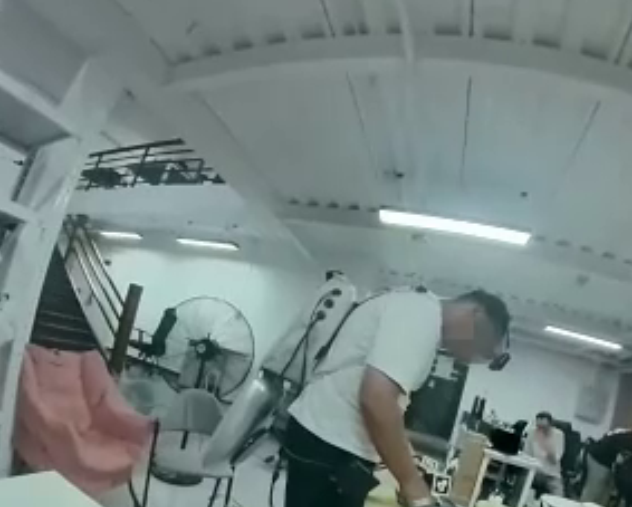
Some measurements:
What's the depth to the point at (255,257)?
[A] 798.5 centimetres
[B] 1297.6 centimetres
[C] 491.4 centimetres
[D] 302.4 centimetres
C
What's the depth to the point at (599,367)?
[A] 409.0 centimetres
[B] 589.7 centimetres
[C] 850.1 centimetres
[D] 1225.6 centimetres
A
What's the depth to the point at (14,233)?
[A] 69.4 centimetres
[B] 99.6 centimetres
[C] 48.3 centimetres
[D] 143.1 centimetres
D
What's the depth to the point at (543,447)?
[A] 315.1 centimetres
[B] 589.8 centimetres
A
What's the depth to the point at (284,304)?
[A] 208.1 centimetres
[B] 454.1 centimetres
B
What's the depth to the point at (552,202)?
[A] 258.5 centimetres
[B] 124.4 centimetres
A
